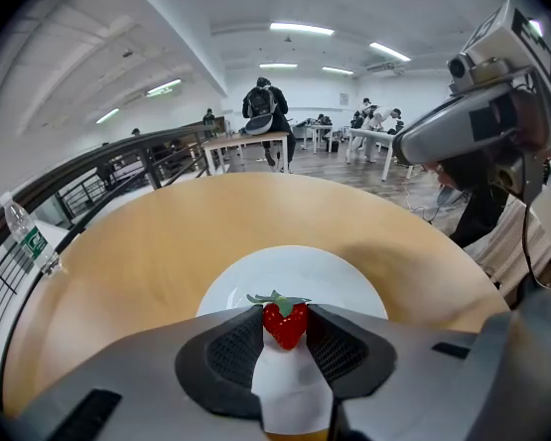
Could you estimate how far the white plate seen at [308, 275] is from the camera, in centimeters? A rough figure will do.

14 cm

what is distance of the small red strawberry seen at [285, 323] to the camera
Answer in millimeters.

88 mm

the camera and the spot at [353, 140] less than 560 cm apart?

Yes

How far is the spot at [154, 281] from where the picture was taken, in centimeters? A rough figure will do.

15 cm

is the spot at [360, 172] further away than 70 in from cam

Yes

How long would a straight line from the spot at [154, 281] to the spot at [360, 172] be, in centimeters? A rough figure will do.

326 cm

